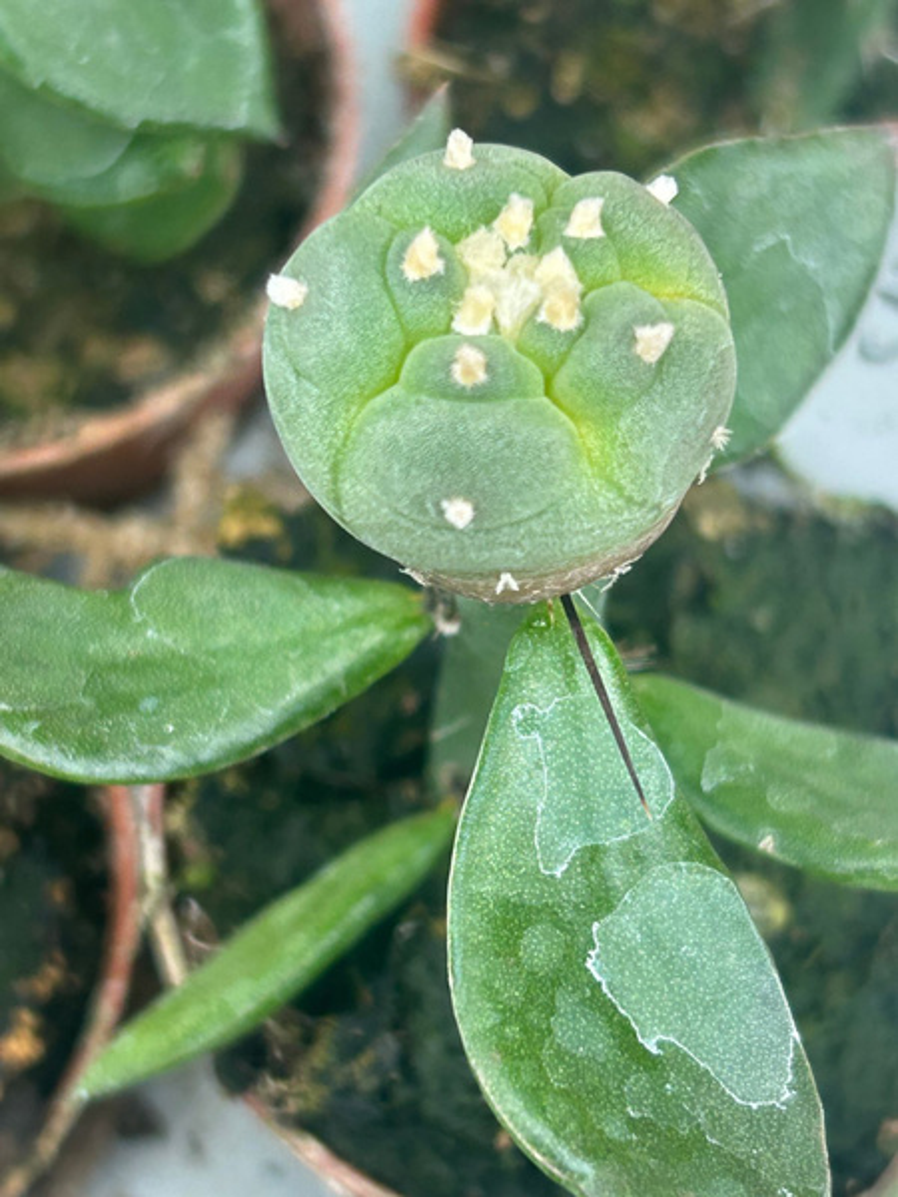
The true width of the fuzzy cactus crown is 24 mm.
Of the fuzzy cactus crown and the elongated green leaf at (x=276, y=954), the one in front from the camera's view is the fuzzy cactus crown.
